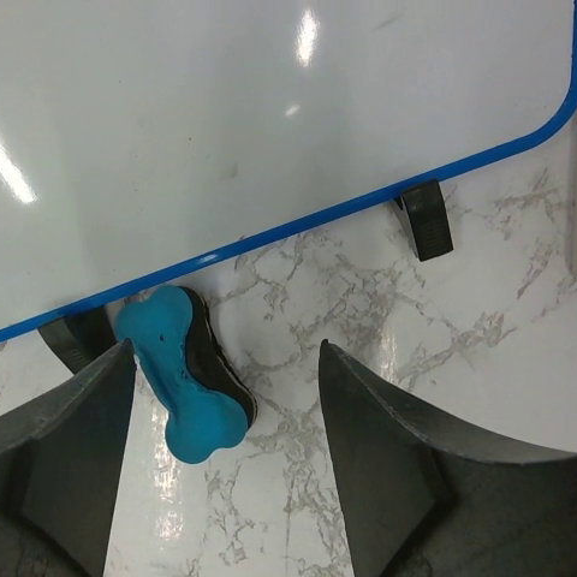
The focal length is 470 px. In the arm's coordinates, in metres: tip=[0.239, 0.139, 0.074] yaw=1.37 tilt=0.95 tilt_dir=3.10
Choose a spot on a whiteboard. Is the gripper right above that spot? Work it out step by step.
Whiteboard: pixel (57, 156)
Where the gripper would land: (258, 344)
Offset right in the picture ≈ -0.099 m
Offset up in the picture ≈ 0.092 m
Picture right, in the arm's axes = (cos(yaw), sin(yaw)) = (cos(1.37), sin(1.37)) = (0.199, 0.980)
Picture up, in the arm's axes = (-sin(yaw), cos(yaw)) = (-0.980, 0.199)
Move = offset right × picture right + offset up × picture up = -0.099 × (0.199, 0.980) + 0.092 × (-0.980, 0.199) = (-0.110, -0.079) m
Target = tip + move = (0.239, 0.139) + (-0.110, -0.079) = (0.129, 0.060) m
Distance to move = √((-0.110)² + (-0.079)²) = 0.135 m
Lined up (within 0.02 m)? 0.135 ≥ 0.02, so no
